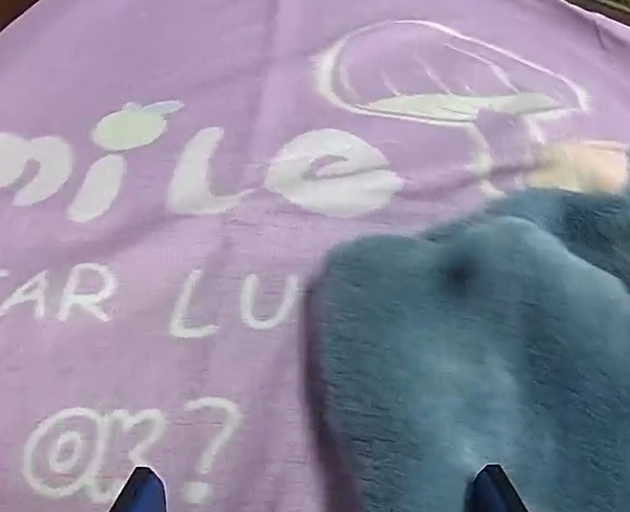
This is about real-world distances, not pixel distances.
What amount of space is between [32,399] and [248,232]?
0.092 metres

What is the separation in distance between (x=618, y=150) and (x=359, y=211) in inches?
6.36

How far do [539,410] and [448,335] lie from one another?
30 mm

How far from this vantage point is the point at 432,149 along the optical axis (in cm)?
24.4

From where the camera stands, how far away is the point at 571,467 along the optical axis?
123mm

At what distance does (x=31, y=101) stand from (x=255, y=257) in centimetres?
15.3

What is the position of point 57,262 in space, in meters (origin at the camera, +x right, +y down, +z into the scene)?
(-0.088, 0.000, 0.181)

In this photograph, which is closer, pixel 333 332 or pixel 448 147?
pixel 333 332

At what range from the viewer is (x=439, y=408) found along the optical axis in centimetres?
12.7

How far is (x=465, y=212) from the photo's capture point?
0.209m

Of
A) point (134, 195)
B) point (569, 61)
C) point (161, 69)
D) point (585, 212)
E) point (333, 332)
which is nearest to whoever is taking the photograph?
point (333, 332)

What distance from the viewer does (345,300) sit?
0.494 ft

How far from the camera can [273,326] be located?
171 millimetres

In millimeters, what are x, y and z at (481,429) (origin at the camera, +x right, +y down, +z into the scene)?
(40, 40, 126)

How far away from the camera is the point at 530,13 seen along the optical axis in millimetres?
387

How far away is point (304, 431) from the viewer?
0.484 ft

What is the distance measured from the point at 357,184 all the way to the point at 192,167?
0.213ft

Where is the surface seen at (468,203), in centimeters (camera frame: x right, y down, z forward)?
(5.9, -2.1, 21.4)

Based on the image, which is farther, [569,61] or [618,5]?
[618,5]

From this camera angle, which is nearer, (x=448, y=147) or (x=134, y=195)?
(x=134, y=195)

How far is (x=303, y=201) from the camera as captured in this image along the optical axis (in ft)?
0.693

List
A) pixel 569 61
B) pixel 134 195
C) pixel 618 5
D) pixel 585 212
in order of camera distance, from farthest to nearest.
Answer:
pixel 618 5, pixel 569 61, pixel 134 195, pixel 585 212

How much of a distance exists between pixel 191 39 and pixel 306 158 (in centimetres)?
12.8
